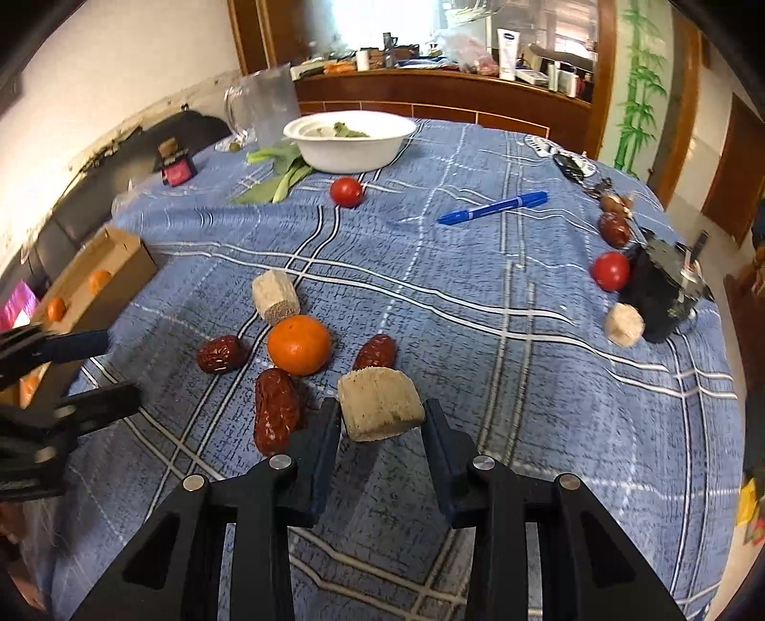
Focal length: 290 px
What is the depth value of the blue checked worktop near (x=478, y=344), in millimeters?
156 mm.

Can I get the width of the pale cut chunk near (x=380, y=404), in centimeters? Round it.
3 cm.

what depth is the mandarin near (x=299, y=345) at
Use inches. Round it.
6 in.

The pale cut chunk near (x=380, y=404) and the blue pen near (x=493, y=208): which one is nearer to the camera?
The pale cut chunk.

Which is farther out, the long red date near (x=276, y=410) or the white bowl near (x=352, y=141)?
The white bowl.

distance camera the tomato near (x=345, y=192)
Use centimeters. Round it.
24 cm.

